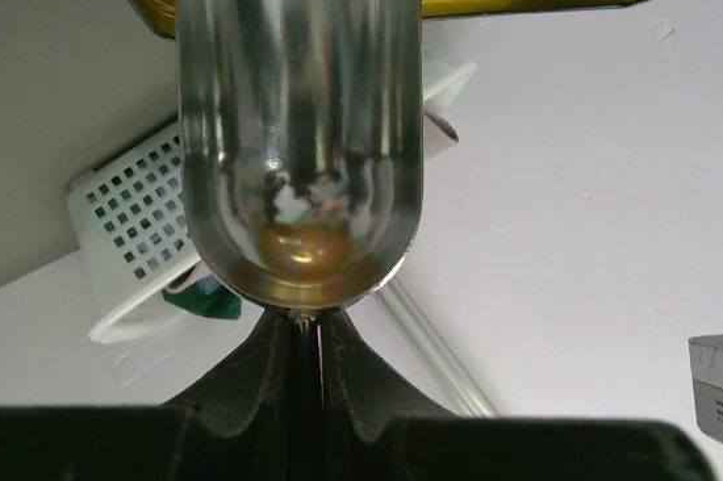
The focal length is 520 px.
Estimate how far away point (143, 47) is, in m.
0.287
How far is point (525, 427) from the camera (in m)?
0.034
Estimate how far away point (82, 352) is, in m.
0.507
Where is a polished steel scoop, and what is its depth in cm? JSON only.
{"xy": [300, 8], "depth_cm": 9.8}
